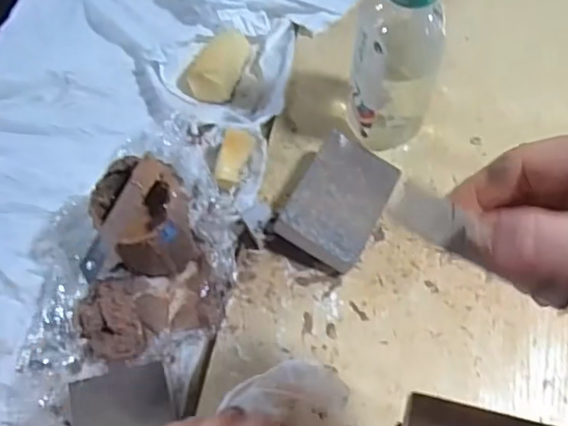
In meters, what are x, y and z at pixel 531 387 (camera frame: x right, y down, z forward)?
(0.186, 0.131, 0.424)

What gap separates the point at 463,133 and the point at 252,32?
0.225m

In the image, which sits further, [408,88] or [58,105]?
[58,105]

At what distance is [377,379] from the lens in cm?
43.0

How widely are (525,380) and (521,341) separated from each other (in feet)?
0.097

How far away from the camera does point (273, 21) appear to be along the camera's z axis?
1.983 feet

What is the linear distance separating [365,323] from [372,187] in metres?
0.111

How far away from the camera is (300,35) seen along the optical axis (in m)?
0.601

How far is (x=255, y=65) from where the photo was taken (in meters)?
0.591

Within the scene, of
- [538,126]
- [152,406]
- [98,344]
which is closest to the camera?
[152,406]

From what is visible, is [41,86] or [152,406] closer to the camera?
[152,406]

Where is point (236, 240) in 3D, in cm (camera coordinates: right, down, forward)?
(-3.8, 2.3, 49.5)

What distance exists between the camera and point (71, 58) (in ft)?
1.959

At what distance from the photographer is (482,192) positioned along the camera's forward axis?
0.238 m

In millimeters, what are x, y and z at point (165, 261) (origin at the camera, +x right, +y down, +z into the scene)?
(-90, 38, 465)

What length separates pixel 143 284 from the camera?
48.7 centimetres

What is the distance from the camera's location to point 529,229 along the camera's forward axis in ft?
0.640

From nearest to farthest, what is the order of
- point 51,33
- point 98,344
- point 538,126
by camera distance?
point 98,344 → point 538,126 → point 51,33

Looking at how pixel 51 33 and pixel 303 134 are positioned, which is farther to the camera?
pixel 51 33

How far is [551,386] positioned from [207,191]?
317 millimetres

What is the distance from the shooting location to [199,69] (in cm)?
55.5

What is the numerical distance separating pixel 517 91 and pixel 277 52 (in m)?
0.232

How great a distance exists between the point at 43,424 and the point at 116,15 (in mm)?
400
